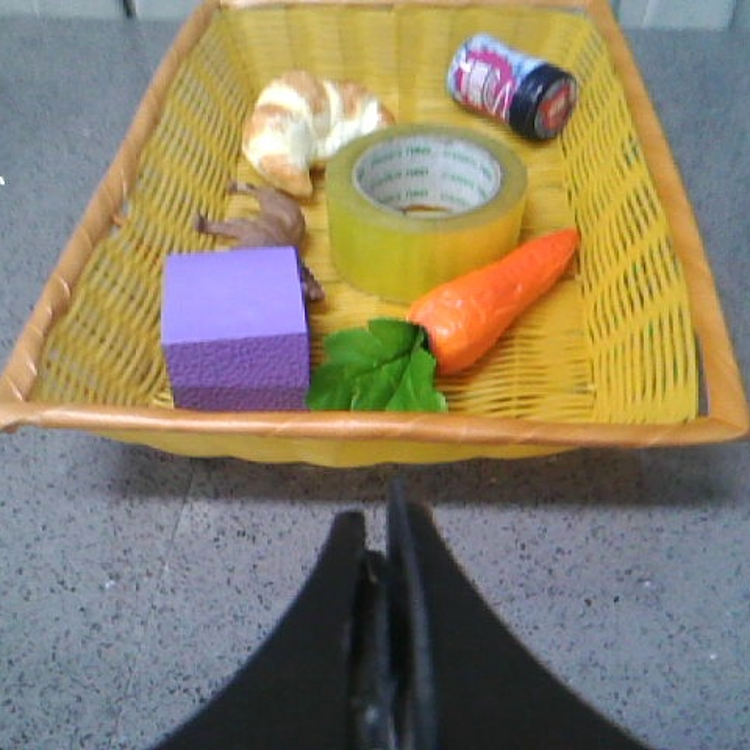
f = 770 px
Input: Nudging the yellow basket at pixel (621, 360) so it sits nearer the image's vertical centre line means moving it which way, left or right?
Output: Left
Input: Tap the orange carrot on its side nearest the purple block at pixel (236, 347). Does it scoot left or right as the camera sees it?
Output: Right
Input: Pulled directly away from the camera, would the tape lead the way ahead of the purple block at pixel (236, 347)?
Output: Yes
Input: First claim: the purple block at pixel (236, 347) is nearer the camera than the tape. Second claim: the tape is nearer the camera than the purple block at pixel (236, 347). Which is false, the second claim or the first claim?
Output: The second claim
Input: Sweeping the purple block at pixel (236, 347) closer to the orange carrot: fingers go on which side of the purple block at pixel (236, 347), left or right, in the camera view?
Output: Left
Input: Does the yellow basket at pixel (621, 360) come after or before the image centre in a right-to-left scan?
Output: Before
